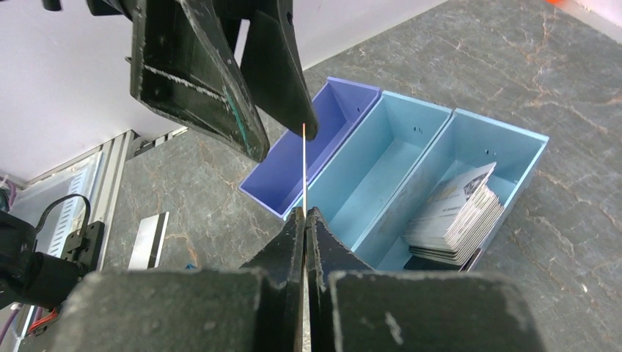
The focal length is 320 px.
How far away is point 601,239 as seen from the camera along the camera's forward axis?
0.254m

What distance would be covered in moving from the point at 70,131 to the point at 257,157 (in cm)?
62.6

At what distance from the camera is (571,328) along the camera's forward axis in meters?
0.232

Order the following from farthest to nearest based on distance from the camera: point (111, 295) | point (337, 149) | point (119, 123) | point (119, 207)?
point (119, 123) > point (119, 207) > point (337, 149) > point (111, 295)

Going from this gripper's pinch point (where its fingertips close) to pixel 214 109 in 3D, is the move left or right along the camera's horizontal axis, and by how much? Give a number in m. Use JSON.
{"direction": "left", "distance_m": 0.050}

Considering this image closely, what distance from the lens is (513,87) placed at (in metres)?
0.360

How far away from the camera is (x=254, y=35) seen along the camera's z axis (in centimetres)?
21.1

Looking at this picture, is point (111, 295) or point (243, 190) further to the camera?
point (243, 190)

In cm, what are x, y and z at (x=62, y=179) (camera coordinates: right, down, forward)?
(-49.4, 0.4, 62.9)

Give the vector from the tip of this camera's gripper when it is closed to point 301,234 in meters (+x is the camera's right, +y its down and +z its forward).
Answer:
(-0.001, 0.003, -0.042)

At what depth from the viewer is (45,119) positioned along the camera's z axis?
57.9cm

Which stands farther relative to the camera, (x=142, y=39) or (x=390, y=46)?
(x=390, y=46)

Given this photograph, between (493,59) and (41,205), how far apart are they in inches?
31.69

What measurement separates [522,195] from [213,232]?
1.146 ft

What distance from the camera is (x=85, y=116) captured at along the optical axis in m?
0.593

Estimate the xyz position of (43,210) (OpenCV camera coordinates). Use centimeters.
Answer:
(-50.4, 6.3, 59.5)

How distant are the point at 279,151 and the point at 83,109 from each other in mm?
458

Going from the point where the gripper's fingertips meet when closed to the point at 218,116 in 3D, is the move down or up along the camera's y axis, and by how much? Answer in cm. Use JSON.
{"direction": "up", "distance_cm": 5.0}

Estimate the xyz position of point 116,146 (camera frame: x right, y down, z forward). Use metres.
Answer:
(-0.385, -0.061, 0.627)

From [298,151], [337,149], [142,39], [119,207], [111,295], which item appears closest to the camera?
[111,295]

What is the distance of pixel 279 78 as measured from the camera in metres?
0.212

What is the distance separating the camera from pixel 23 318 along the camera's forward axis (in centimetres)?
45.2

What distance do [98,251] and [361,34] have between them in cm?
54.5

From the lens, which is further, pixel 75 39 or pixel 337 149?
pixel 75 39

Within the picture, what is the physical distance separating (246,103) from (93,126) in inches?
23.60

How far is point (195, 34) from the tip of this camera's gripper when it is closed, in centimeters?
10.6

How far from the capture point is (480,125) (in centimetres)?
27.0
